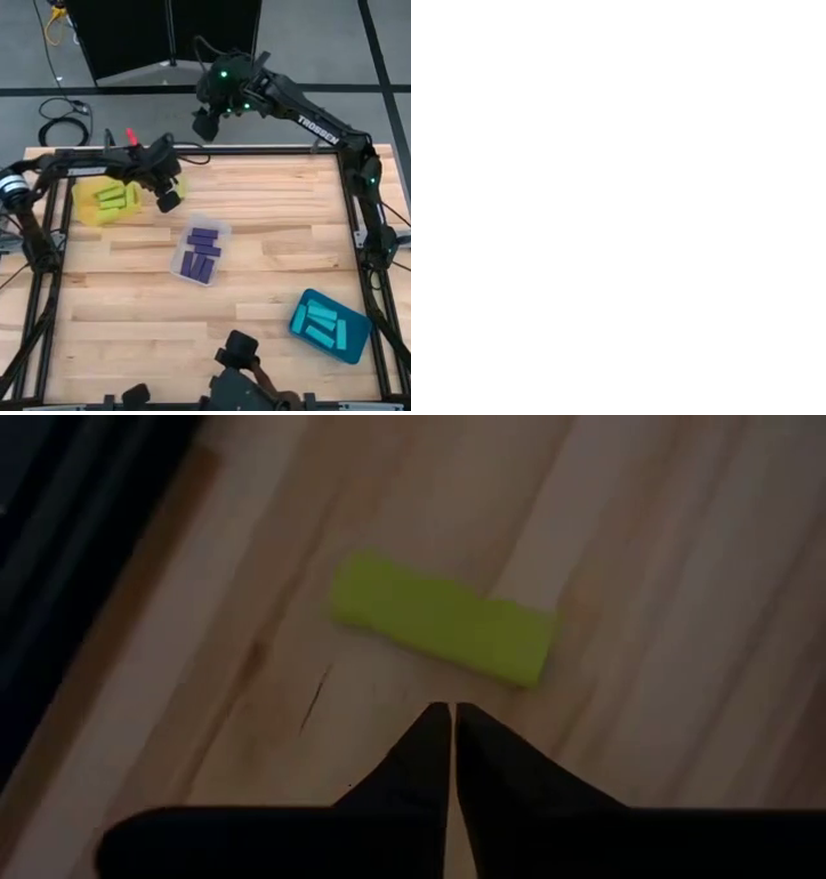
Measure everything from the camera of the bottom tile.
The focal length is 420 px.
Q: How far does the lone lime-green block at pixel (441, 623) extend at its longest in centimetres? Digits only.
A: 7.8
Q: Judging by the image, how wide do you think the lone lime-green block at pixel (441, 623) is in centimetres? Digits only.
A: 2.7
